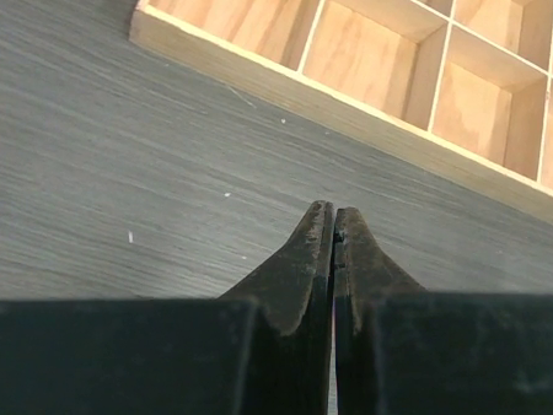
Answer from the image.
Quick one: lateral offset from the jaws to the light wooden tray @ (x=360, y=122), in m? Tell me briefly.
I'd say 0.018 metres to the right.
How much more must the gripper move forward for its fingers to be level with the light wooden tray @ (x=360, y=122), in m? Tell me briefly.
0.192 metres more.
